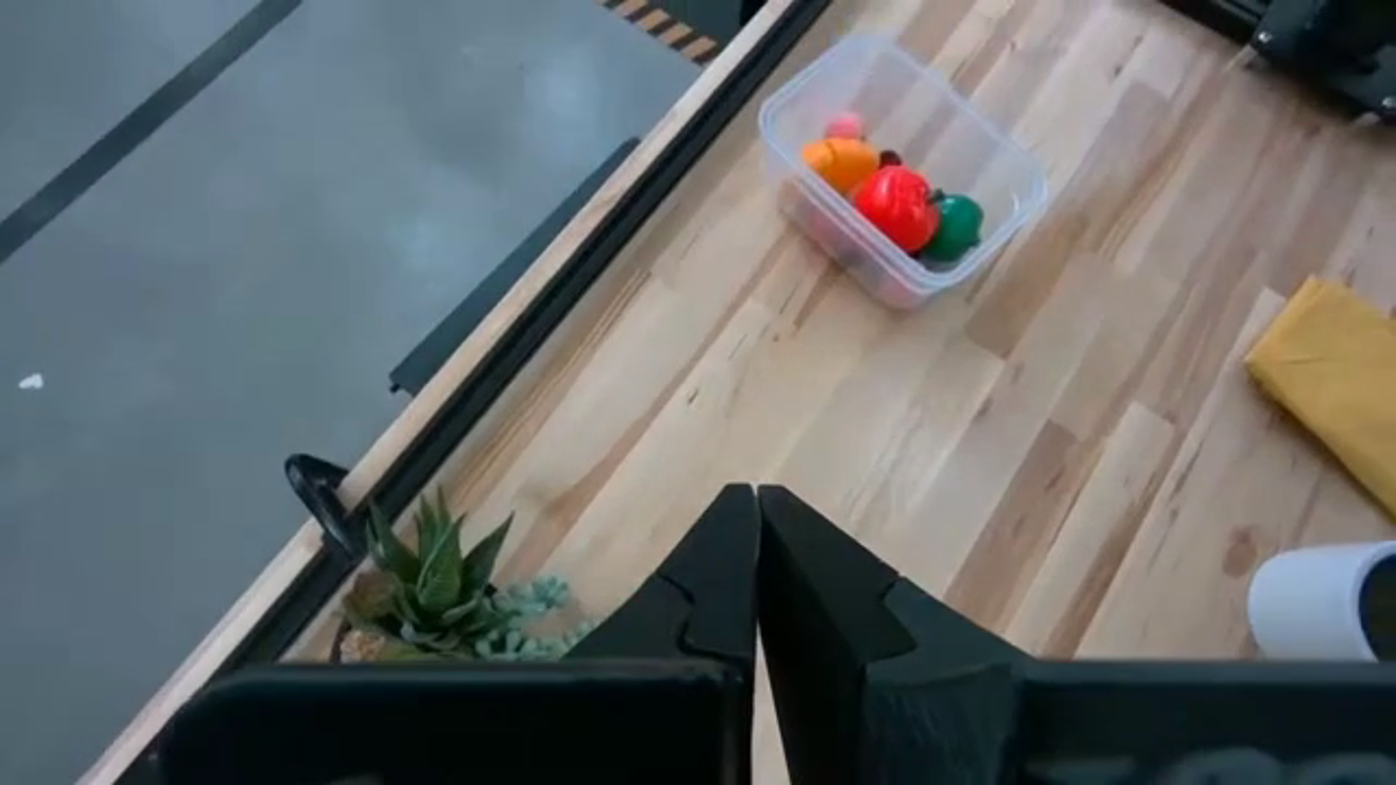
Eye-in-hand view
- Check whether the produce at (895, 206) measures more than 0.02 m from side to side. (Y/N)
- Y
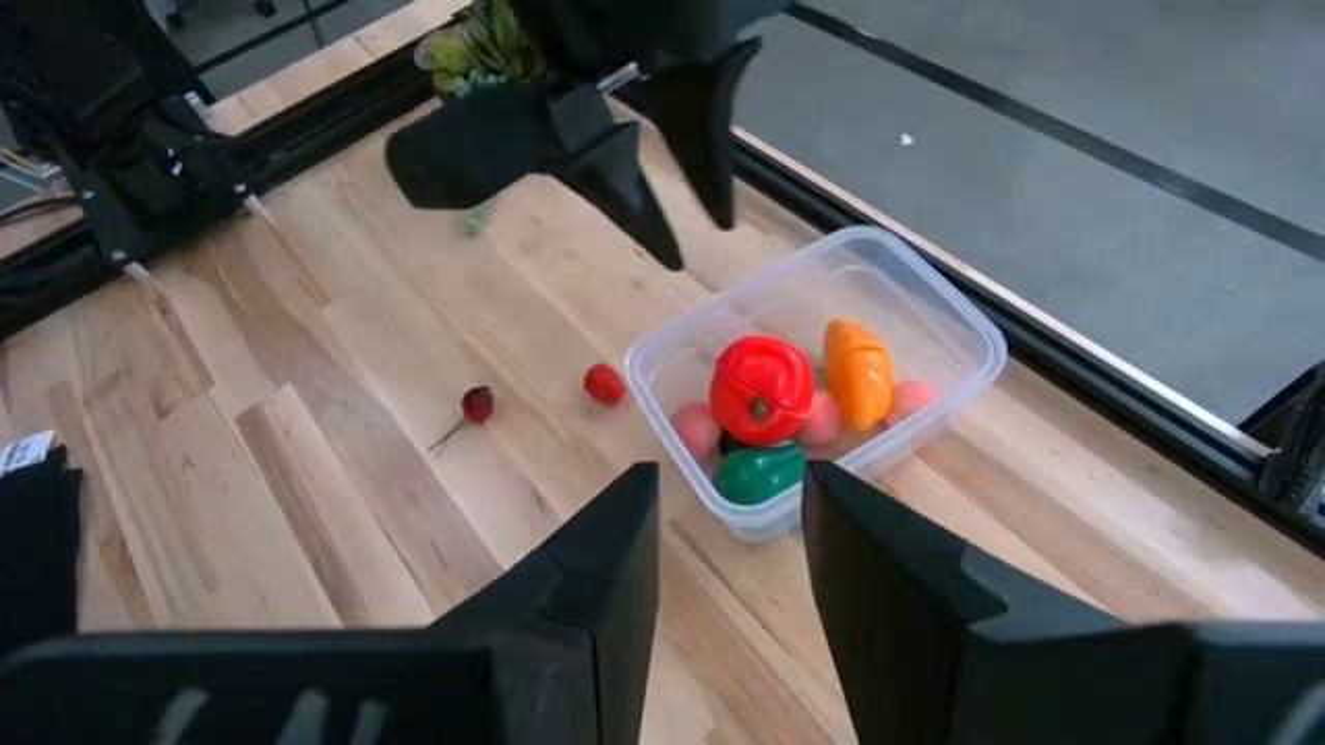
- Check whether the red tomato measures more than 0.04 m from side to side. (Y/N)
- Y
